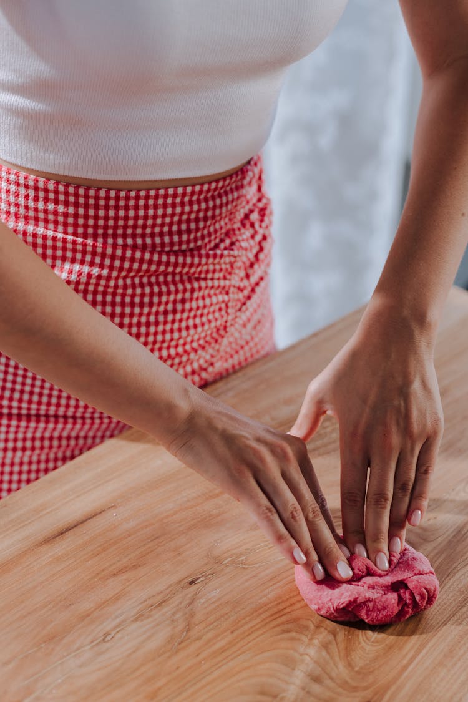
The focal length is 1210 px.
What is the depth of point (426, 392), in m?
0.88
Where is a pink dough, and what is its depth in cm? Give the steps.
Pixel: (374, 589)
Opposite edges: (304, 599), (437, 582)
Size in pixels = √((437 - 304)² + (599 - 582)²) = 134 px
Physical size ≈ 9.0 cm
Depth = focal length × physical size / size in pixels = 1210 × 9.0 / 134 = 81.3 cm
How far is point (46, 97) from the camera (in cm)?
87.7
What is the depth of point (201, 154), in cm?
94.9
